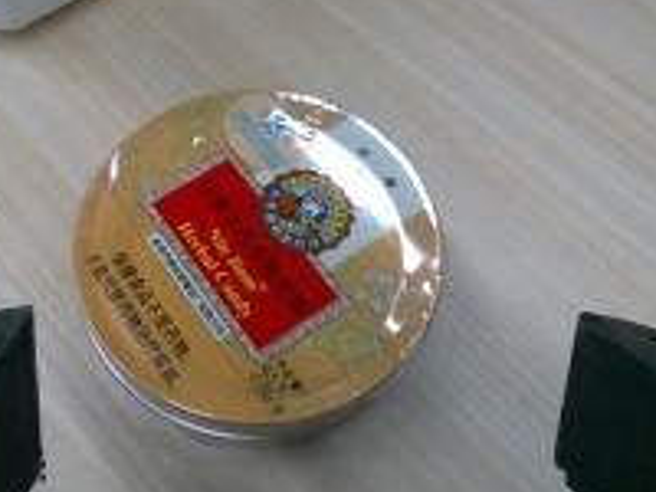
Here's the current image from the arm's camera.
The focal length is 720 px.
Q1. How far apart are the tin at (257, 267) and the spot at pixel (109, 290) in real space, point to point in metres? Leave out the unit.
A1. 0.028

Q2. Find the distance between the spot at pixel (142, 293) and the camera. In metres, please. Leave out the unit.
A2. 0.129

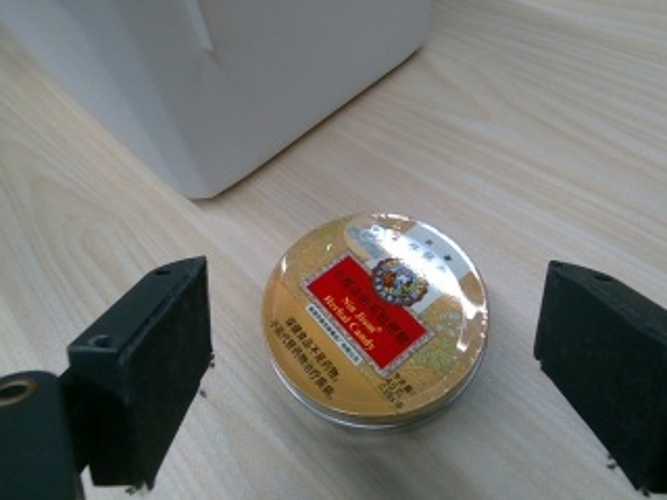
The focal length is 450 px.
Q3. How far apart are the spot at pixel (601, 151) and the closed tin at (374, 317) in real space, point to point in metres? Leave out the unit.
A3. 0.135

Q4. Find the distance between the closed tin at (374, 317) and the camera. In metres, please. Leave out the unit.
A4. 0.140

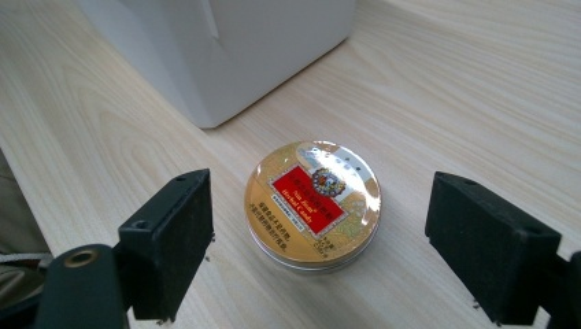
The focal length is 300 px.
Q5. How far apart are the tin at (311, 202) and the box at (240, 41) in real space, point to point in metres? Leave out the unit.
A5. 0.101

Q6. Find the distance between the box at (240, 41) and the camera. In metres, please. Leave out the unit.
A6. 0.173

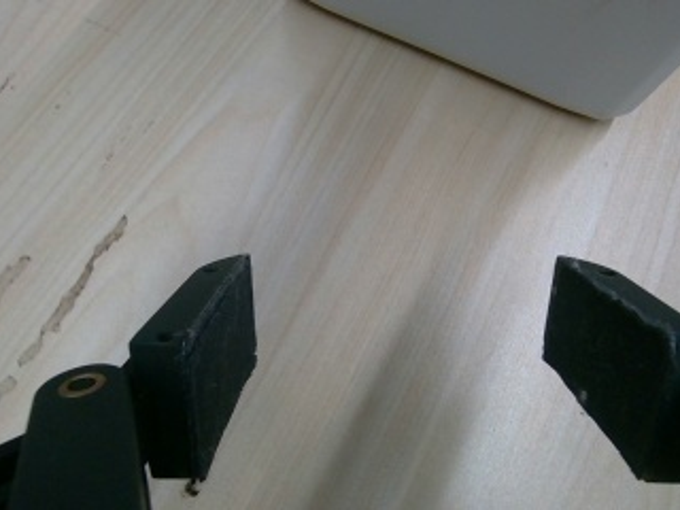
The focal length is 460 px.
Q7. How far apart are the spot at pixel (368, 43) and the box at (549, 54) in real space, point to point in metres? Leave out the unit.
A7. 0.076

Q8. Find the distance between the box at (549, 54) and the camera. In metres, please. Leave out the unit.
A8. 0.158

